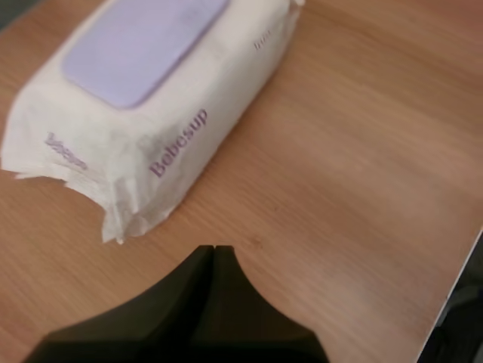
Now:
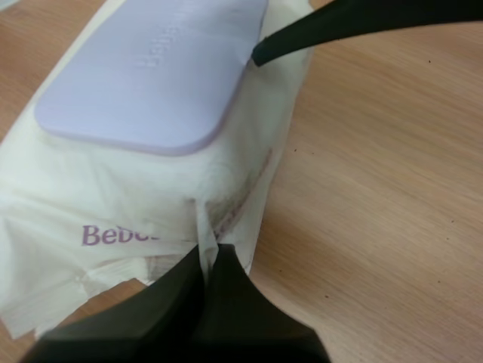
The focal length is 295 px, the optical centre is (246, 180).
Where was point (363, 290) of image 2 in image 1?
[305, 206]
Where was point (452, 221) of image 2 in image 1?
[393, 162]
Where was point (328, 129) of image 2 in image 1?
[302, 84]
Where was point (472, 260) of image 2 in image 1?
[400, 192]
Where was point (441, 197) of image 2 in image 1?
[388, 142]
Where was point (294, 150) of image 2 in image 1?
[270, 100]
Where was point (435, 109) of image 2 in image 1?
[405, 66]
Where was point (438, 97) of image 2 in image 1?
[412, 55]
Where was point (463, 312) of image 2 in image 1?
[381, 228]
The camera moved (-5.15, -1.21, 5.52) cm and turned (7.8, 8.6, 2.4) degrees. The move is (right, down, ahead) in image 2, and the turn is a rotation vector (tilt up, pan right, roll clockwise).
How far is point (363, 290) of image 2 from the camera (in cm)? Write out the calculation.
Same point in image 1: (305, 206)
Lens distortion: small
Without the rotation = (305, 206) rotated by (-7.8, -8.6, -2.4) degrees = (263, 245)
Disparity in x = 263 - 363 = -100 px
Pixels from centre = 263 - 246 = 17 px
Depth = (focal length * move right - pixels from centre * move ahead) / disparity = (295 * (-5.15) - 17 * 5.52) / (-100) = (-1519.25 - 93.84) / (-100) = -1613.09 / (-100) = 16.1 cm
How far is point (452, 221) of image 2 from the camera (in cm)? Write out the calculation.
Same point in image 1: (393, 162)
Lens distortion: small
Without the rotation = (393, 162) rotated by (-7.8, -8.6, -2.4) degrees = (341, 197)
Disparity in x = 341 - 452 = -111 px
Pixels from centre = 341 - 246 = 95 px
Depth = (focal length * move right - pixels from centre * move ahead) / disparity = (295 * (-5.15) - 95 * 5.52) / (-111) = (-1519.25 - 524.4) / (-111) = -2043.65 / (-111) = 18.4 cm
